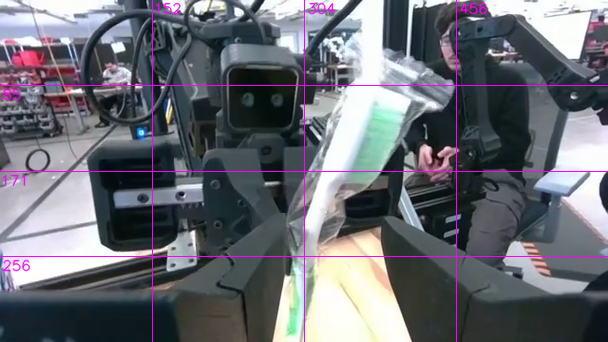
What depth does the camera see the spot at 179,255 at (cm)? 60.3
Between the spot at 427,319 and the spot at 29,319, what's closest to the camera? spot at 29,319
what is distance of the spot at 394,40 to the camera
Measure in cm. 55.6
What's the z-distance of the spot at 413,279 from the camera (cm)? 8.1
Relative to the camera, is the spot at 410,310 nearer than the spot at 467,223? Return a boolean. true
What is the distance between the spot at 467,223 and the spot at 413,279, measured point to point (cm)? 91.0
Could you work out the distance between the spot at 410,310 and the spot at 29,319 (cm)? 8.0
